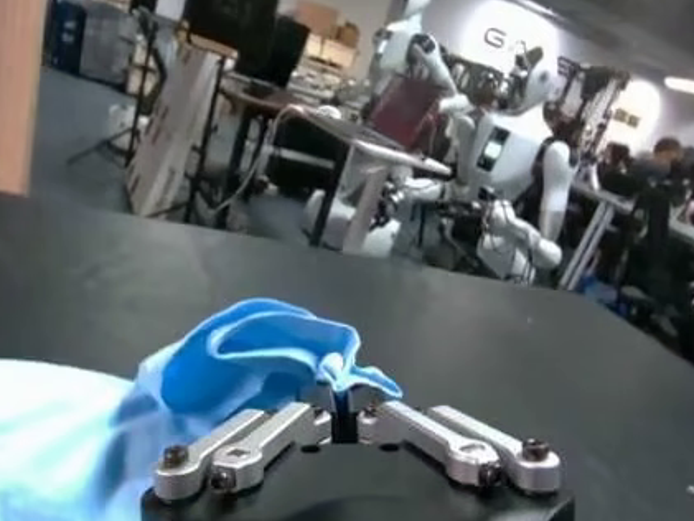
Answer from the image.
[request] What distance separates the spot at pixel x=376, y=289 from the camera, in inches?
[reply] Around 25.6 in.
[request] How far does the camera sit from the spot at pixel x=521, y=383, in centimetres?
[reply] Around 56.2 cm.
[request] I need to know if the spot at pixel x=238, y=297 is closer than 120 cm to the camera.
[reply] Yes.
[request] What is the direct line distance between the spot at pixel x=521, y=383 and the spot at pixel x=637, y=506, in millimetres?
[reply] Around 156 mm.
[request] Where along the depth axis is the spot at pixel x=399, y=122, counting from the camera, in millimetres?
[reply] Around 2108 mm.
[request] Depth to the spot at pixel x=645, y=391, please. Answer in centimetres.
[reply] Around 67.9 cm.
